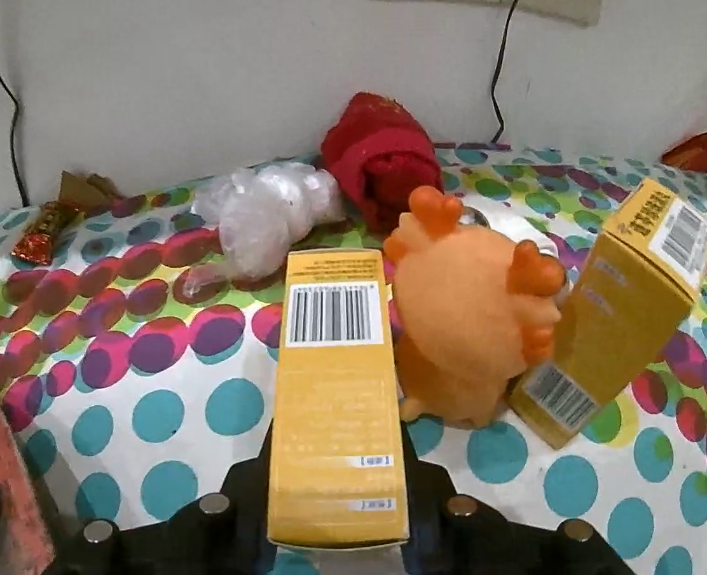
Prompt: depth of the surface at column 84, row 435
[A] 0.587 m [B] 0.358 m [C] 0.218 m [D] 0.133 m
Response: D

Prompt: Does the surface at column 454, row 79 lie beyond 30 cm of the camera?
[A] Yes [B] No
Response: B

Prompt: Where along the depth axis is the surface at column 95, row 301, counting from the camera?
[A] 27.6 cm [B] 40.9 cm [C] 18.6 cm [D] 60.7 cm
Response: C

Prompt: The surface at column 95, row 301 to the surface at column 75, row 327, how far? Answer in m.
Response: 0.019 m

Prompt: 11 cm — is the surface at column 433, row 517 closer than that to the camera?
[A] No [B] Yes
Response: B

